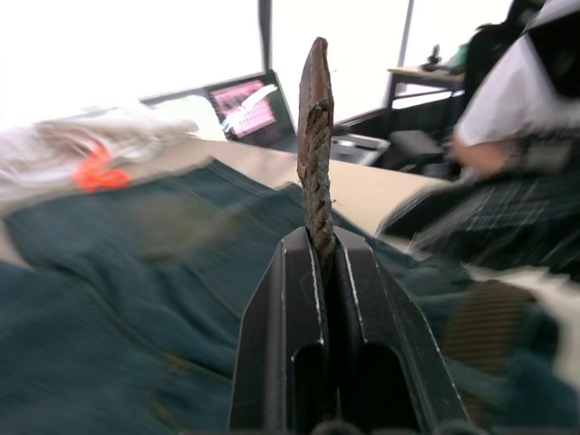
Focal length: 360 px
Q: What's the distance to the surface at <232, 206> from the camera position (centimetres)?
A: Estimated at 42.0 cm.
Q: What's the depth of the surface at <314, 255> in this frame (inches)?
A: 2.9 in.
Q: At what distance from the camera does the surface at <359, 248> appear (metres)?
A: 0.077 m from the camera.
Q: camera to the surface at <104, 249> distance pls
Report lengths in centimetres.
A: Around 30.8 cm.
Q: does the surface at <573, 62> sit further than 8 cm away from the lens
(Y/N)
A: Y
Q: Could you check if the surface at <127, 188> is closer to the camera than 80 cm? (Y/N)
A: Y
